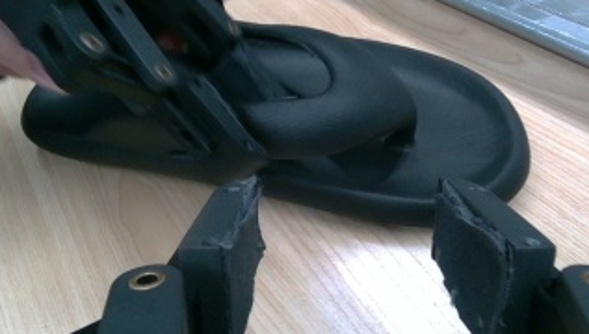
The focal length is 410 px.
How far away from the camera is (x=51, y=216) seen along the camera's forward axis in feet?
0.753

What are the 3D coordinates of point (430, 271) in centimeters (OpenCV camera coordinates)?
(5.8, 4.5, 16.8)

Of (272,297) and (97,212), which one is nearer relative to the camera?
(272,297)

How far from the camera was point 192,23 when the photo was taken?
0.173 m

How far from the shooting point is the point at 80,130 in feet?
0.760

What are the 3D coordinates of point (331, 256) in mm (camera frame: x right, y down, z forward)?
(17, 41, 181)

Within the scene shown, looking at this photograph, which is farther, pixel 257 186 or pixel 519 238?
pixel 257 186

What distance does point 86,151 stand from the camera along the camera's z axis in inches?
9.32

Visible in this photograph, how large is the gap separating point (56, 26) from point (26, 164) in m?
0.175

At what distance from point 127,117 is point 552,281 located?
20.0cm

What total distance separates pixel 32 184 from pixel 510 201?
0.867ft

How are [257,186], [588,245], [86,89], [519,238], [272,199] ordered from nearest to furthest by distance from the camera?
[519,238] → [257,186] → [86,89] → [588,245] → [272,199]

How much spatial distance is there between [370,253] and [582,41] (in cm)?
17.8

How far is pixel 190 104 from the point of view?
0.475 feet

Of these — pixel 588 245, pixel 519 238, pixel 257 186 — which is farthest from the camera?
pixel 588 245

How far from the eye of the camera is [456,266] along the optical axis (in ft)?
0.290

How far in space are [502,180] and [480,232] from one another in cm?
11.0

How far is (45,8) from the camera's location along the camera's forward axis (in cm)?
12.1

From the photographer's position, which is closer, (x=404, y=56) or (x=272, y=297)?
(x=272, y=297)

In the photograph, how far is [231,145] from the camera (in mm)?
149

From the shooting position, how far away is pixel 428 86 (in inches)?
8.37

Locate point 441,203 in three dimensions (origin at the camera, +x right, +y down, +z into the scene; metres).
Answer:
(0.036, 0.009, 0.096)
